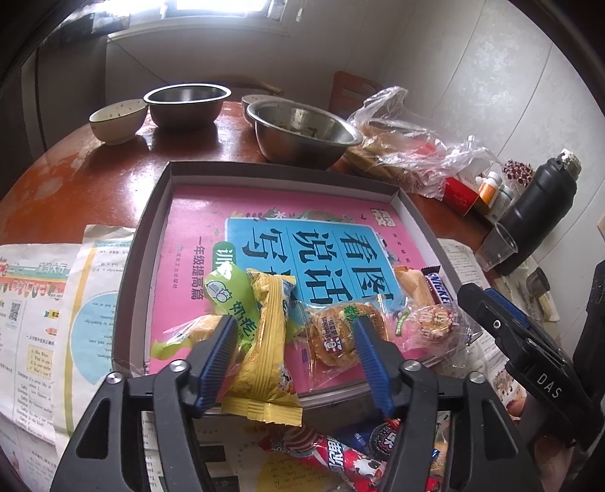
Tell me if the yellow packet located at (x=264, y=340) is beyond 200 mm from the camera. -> No.
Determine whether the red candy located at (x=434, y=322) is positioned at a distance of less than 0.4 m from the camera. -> Yes.
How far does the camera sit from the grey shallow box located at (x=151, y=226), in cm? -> The grey shallow box located at (x=151, y=226) lies at roughly 17.0 cm from the camera.
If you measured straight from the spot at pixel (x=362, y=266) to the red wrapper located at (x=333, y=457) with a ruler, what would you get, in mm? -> The spot at pixel (x=362, y=266) and the red wrapper located at (x=333, y=457) sit about 173 mm from each other.
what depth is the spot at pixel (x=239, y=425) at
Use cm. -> The depth of the spot at pixel (x=239, y=425) is 12.2 cm.
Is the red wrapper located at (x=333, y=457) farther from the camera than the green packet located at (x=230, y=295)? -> No.
